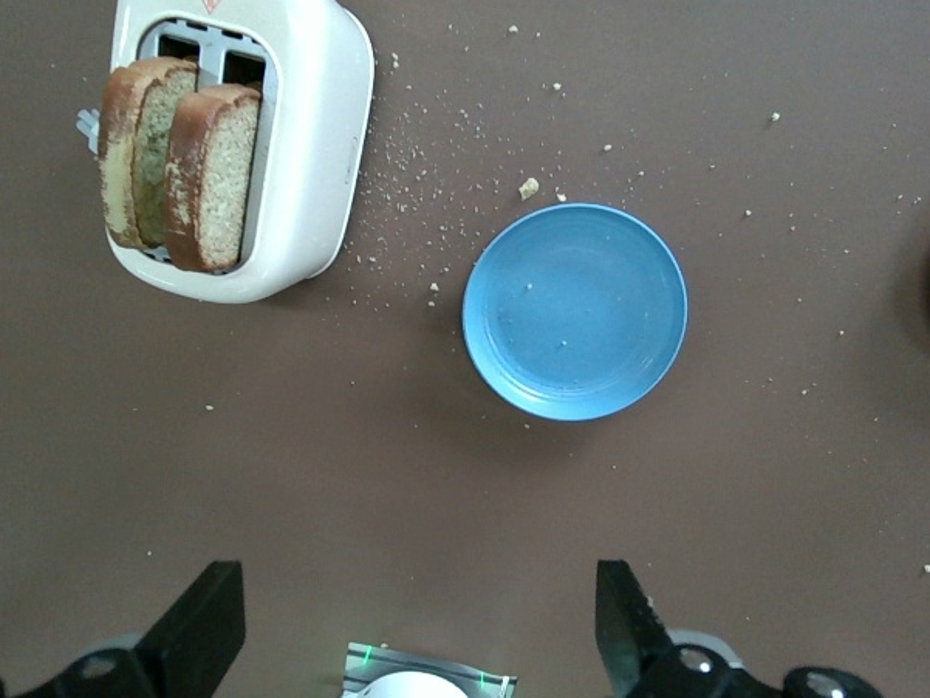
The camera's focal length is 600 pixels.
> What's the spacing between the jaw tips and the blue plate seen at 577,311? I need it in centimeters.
~41.3 centimeters
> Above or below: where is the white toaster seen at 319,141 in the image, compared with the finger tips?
Above
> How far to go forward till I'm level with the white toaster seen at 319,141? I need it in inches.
~9.7 inches
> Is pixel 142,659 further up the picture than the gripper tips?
No
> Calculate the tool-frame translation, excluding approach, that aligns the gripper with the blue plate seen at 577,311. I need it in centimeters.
Right by 11.7 centimeters; up by 6.1 centimeters
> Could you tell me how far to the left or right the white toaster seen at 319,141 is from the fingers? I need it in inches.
Left by 3.3 inches
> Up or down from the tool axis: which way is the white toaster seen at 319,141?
Up
